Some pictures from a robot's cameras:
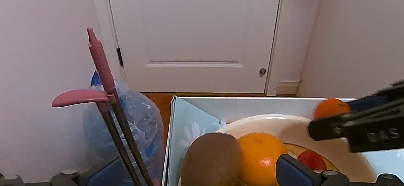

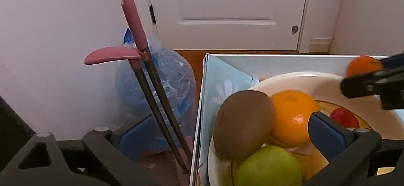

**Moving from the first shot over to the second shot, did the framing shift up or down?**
down

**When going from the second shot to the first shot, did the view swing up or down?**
up

